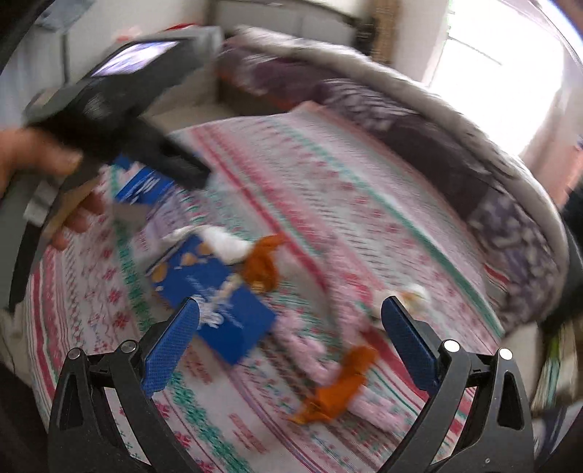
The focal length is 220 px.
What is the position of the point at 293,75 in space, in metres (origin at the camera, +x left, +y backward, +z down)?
(-0.006, -0.624, -0.559)

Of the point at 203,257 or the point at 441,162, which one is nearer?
the point at 203,257

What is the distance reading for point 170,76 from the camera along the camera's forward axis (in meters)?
0.100

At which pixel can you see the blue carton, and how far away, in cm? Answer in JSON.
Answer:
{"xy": [142, 186], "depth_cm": 21.2}

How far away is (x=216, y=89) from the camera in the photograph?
1.098 m

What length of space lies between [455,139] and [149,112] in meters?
1.432

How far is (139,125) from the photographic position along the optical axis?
0.097 m

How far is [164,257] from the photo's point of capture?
0.183m

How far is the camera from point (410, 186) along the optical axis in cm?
36.6

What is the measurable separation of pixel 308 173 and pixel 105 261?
29.8 cm

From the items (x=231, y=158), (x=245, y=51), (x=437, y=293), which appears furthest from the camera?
(x=245, y=51)

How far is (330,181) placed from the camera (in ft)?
1.056

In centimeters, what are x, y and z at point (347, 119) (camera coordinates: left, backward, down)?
(-14.2, -50.6, -30.2)

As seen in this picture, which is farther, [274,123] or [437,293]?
[274,123]

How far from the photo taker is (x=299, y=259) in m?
0.236

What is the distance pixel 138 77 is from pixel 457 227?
1.558 feet

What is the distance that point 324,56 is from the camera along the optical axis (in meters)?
0.630

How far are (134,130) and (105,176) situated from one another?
270 millimetres

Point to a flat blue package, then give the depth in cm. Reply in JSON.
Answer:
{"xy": [219, 302], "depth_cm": 17.0}
